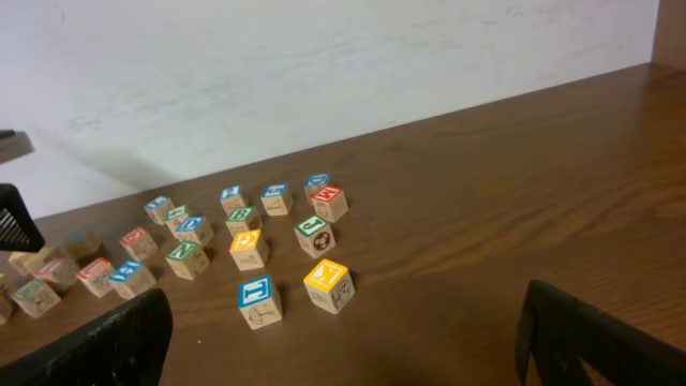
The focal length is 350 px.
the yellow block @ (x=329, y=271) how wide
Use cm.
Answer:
Best guess: 2.8 cm.
